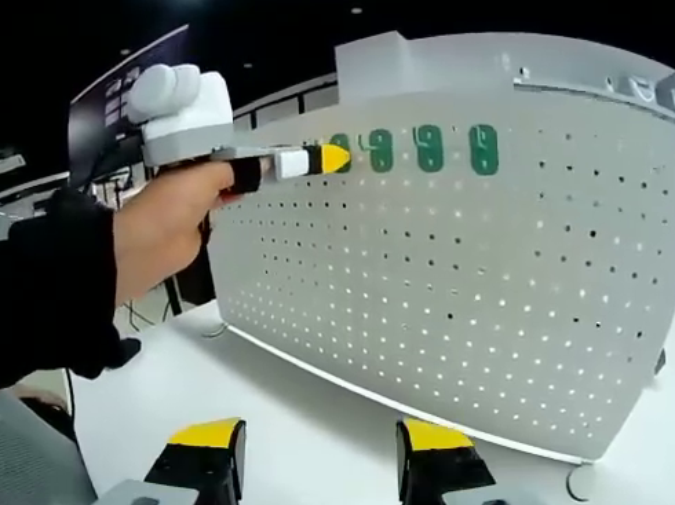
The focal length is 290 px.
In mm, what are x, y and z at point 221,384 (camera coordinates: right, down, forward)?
(-182, 206, 397)

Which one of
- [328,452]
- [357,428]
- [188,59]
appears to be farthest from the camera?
[188,59]

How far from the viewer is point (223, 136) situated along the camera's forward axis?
18.6 centimetres

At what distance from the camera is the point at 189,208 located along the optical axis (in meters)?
0.18

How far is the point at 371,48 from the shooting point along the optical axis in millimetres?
2485

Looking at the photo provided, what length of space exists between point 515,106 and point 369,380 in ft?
1.19

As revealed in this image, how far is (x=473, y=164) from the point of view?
0.758ft

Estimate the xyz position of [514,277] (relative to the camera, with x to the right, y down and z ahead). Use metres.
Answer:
(0.161, 0.018, 0.229)

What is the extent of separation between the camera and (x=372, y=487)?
225 millimetres

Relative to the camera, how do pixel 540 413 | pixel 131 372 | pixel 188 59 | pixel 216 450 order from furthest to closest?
1. pixel 188 59
2. pixel 131 372
3. pixel 540 413
4. pixel 216 450

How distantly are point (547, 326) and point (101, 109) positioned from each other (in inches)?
44.32

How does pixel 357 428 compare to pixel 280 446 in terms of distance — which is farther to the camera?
pixel 357 428

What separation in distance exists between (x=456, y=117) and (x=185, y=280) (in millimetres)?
2921

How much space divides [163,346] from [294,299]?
333 mm

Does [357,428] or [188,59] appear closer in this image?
[357,428]

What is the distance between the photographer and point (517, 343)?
235 millimetres

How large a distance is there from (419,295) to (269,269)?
9.44 inches

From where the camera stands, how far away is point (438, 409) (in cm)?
30.5

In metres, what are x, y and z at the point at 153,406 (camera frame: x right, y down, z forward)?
(-0.277, 0.228, 0.329)

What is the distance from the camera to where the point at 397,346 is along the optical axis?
32.5 centimetres

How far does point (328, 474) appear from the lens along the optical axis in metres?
0.25

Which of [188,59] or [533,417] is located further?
[188,59]

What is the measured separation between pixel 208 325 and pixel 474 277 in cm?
55.7
